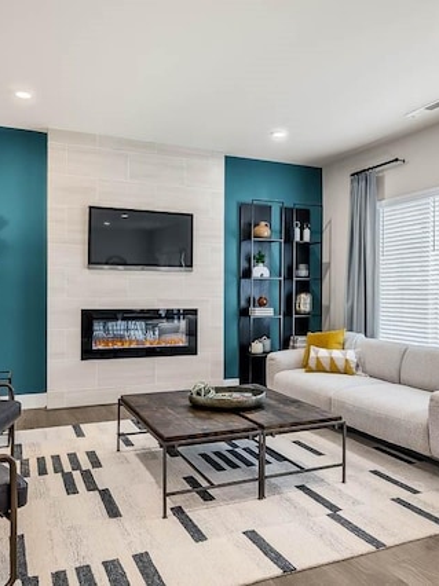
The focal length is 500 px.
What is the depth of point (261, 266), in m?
6.137
